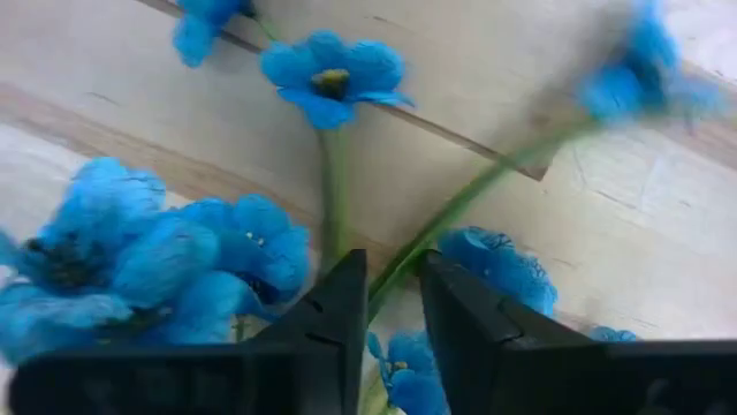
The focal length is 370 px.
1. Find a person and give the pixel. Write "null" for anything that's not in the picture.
null
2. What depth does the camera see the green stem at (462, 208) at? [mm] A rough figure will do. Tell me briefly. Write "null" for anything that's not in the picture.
Roughly 102mm.
